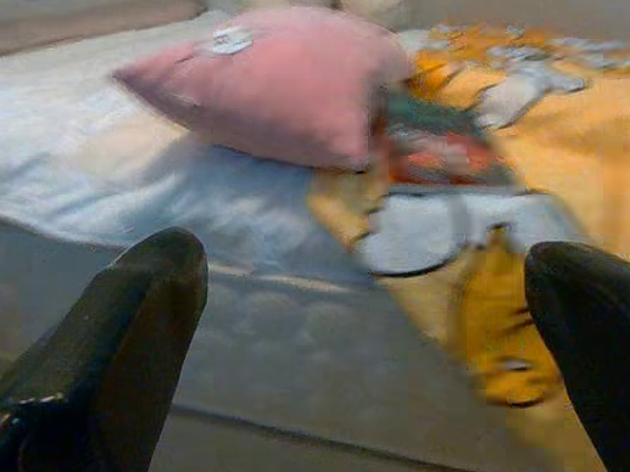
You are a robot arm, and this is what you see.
For my depth test, please say which of point (629, 315) and point (505, 405) is the farther object.
point (505, 405)
How far does the camera sit from point (451, 37), in m? Number only.
1.282
Tell me whether point (177, 206) is closer to the camera than point (615, 229).
nope
Work out how far point (394, 93) is from the camera's viewpoint. Give it in m. Number only.
0.623
Find the depth of point (399, 240). Give it in m. Number only.
0.468
